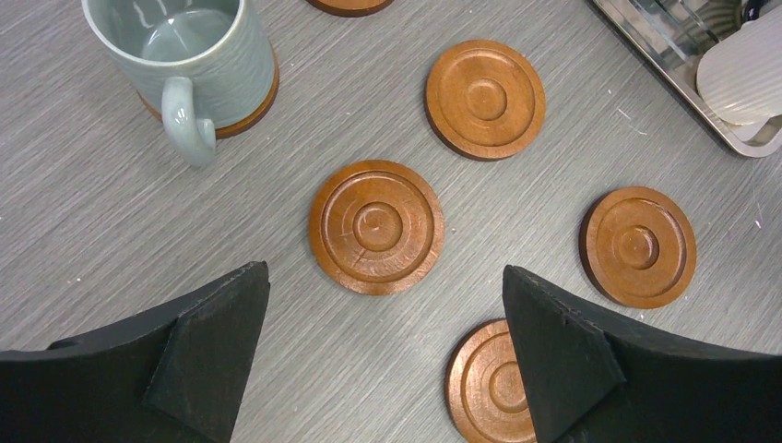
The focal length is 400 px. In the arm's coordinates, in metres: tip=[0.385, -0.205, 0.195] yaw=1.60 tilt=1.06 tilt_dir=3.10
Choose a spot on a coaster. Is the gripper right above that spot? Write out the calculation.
Coaster: at (375, 214)
Spot straight below the gripper: (359, 285)
Error right in the picture ≈ 0.013 m
Error up in the picture ≈ 0.058 m
Picture right, in the arm's axes = (cos(yaw), sin(yaw)) = (cos(1.60), sin(1.60)) = (-0.029, 1.000)
Picture up, in the arm's axes = (-sin(yaw), cos(yaw)) = (-1.000, -0.029)
Move = error right × picture right + error up × picture up = 0.013 × (-0.029, 1.000) + 0.058 × (-1.000, -0.029) = (-0.058, 0.011) m
New position = tip + move = (0.385, -0.205) + (-0.058, 0.011) = (0.327, -0.194) m
Length of the move = √((-0.058)² + 0.011²) = 0.059 m
Lined up (within 0.02 m)? 0.059 ≥ 0.02, so no
